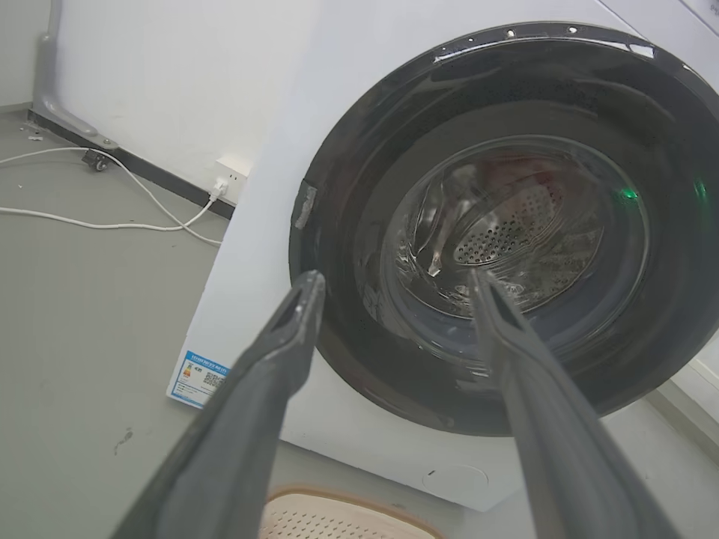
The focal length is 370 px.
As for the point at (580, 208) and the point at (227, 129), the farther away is the point at (227, 129).
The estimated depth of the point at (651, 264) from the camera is 37.1 cm.
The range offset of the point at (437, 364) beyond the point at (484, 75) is 18.5 cm.
